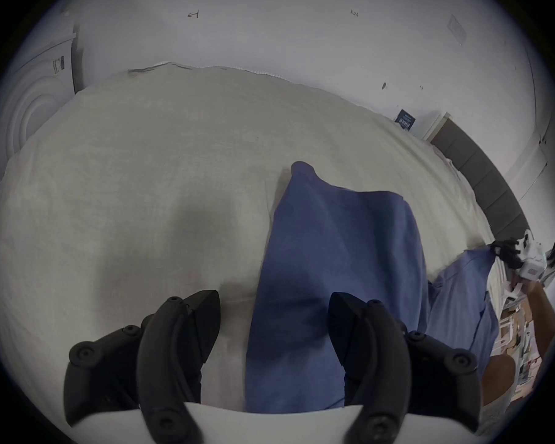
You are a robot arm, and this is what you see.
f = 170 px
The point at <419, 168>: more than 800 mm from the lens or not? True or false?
False.
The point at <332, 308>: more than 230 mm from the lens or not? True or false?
False.
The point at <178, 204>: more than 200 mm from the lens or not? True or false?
False.
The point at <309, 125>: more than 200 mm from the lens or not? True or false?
True.
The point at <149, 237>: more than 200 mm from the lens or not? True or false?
False.
